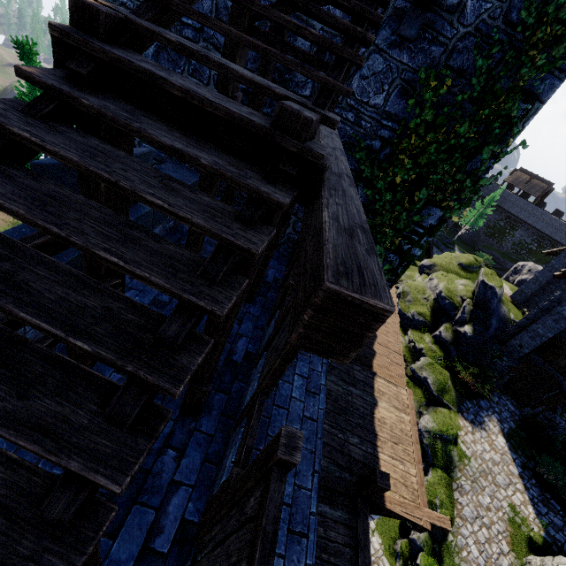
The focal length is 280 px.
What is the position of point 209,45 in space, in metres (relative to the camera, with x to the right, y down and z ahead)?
(-1.58, -5.07, 6.04)

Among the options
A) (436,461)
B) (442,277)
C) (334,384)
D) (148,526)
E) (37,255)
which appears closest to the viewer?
(37,255)

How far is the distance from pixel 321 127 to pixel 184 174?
465 cm

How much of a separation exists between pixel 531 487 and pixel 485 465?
216 centimetres

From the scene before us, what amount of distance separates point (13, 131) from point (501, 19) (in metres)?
7.07

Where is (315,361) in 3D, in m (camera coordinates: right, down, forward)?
(0.49, 1.18, 4.28)

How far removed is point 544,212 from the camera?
45.7 meters

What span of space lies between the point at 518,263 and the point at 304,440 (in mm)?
41426

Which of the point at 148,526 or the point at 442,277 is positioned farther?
the point at 442,277

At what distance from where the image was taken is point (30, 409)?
1118 mm

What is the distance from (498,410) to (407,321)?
7.00 m

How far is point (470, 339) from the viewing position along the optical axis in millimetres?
17516

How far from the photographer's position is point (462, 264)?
2542 centimetres

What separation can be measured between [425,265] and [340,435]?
2138 cm

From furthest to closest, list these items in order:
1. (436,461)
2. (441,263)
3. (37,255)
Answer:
1. (441,263)
2. (436,461)
3. (37,255)

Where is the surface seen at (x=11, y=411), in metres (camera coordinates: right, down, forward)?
(-1.04, 0.50, 1.09)

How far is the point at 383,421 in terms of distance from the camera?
29.0ft

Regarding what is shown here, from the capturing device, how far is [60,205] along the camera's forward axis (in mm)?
1496

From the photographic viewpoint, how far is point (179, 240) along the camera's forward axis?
6.89 meters

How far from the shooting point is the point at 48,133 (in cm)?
159

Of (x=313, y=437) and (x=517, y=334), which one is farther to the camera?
(x=517, y=334)

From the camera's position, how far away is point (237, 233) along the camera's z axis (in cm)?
156

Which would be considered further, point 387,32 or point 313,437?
point 387,32
